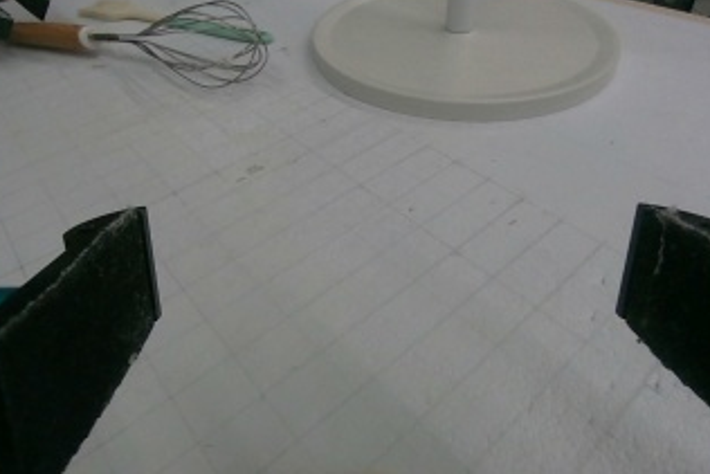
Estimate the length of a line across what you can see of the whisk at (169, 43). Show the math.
Physical span ≈ 20.1 cm
Endpoints: (19, 43), (266, 43)
Span in the image = 266 - 19 = 247 px
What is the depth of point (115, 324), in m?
0.077
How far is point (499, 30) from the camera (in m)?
0.339
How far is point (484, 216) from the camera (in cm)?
21.7
